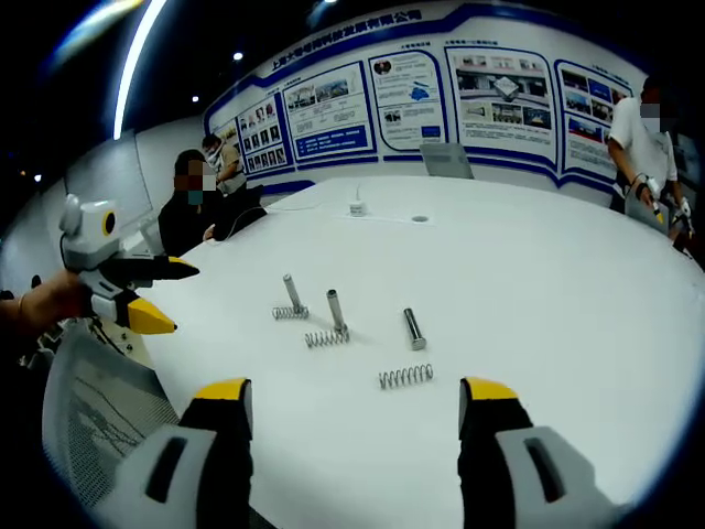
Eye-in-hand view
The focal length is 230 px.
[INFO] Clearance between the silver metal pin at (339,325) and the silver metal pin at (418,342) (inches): 3
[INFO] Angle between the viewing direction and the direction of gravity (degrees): 60
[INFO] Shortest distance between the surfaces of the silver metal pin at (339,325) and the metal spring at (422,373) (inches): 3
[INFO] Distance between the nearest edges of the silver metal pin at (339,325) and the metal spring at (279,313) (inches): 2
